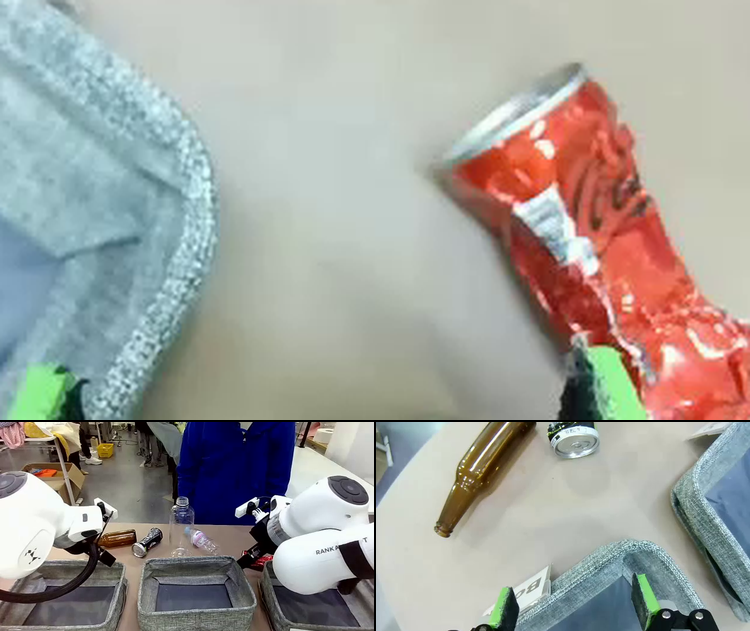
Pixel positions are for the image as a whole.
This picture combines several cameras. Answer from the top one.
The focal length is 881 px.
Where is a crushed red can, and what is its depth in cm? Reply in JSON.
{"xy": [613, 259], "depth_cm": 23.5}
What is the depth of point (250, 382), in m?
0.257
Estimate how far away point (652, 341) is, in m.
0.231
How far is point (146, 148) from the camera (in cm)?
17.4
